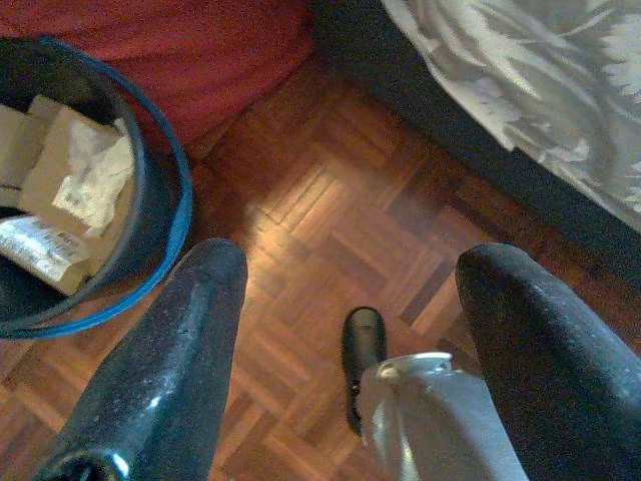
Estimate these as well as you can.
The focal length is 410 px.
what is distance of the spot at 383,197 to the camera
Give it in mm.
673
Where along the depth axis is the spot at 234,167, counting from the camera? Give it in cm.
68.5
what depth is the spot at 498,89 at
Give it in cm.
43.0
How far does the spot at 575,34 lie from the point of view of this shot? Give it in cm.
33.2
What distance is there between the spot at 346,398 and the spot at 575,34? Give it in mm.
557
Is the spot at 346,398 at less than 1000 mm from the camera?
Yes
